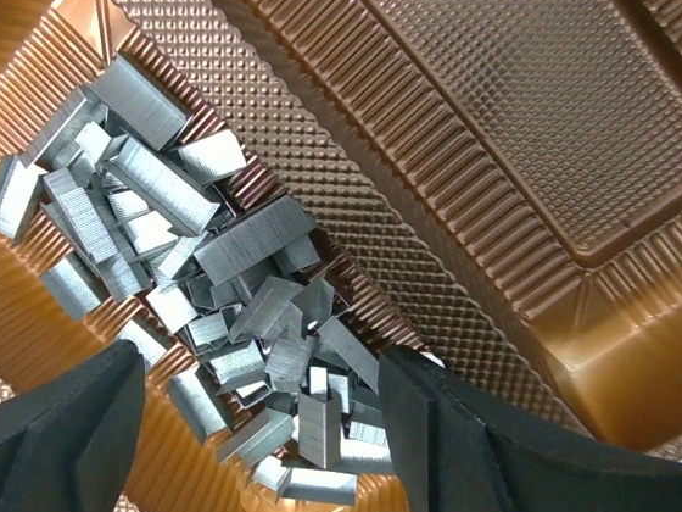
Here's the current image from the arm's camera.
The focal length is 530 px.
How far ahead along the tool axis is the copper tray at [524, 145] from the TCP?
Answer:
4.0 centimeters
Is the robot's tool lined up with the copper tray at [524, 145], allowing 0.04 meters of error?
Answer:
no
